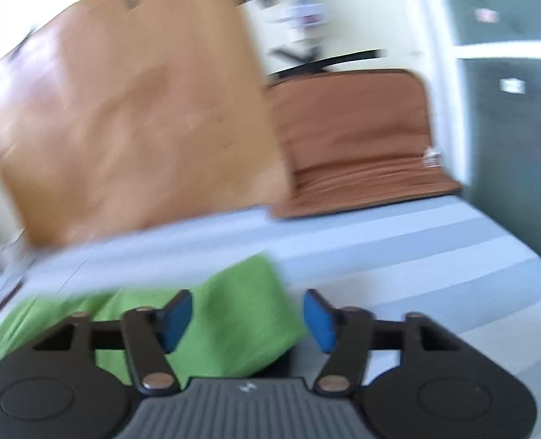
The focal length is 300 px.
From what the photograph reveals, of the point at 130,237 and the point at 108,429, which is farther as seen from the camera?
the point at 130,237

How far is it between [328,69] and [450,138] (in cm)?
26.4

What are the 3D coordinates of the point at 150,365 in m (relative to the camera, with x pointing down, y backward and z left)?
(0.034, -0.059, 0.028)

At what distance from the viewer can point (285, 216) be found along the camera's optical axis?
19.72 inches

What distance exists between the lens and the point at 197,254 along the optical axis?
46.8cm

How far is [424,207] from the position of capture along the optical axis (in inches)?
17.56

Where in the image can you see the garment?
(241,315)

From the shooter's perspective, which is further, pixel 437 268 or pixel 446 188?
pixel 446 188

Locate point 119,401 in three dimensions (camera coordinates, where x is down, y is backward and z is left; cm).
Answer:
(3.6, -4.5, 3.0)

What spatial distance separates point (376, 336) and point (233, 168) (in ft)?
1.509

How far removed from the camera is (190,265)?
0.442 meters

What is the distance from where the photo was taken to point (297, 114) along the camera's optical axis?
473 mm

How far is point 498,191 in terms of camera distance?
0.418 meters

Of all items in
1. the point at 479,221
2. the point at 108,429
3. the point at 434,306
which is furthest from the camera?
the point at 479,221

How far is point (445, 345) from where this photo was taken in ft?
0.227

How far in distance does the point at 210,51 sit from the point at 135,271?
389 mm

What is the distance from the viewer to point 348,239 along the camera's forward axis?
16.27 inches

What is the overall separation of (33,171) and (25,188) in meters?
0.064
